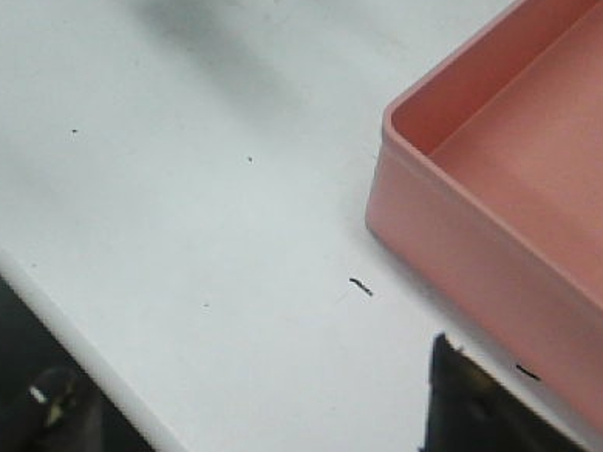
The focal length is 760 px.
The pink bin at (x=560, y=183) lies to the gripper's right.
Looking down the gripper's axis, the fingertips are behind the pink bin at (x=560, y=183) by 13.5 inches.
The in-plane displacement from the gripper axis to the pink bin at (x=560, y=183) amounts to 7.3 inches to the right and 3.0 inches down.
